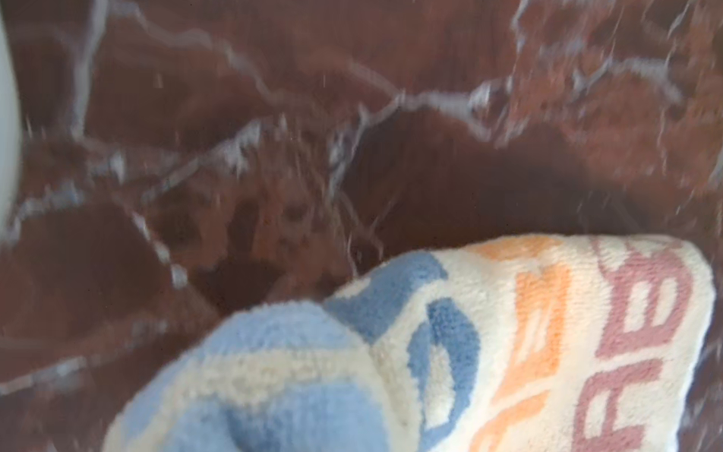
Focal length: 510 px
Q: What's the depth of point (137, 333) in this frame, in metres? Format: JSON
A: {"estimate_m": 0.169}
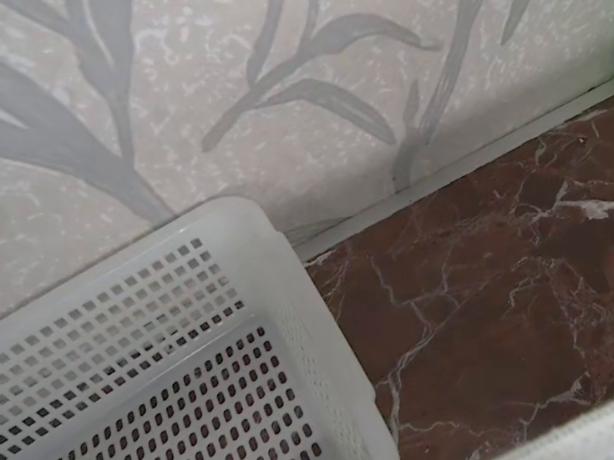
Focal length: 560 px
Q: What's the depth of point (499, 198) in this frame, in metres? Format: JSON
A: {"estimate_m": 0.506}
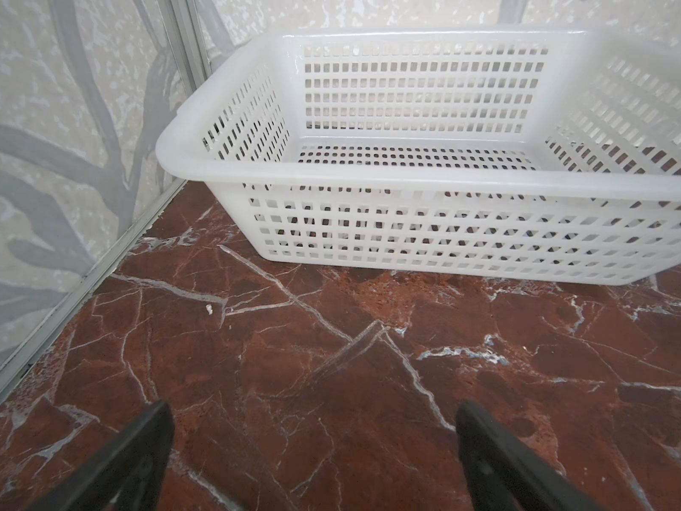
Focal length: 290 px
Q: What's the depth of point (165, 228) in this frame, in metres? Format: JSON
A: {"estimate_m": 0.257}
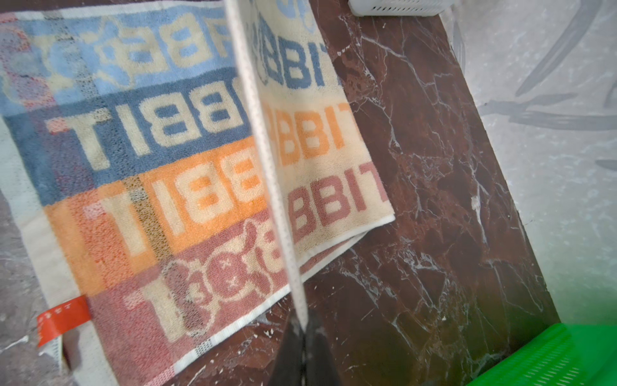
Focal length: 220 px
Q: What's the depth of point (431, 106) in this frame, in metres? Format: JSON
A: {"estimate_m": 0.326}
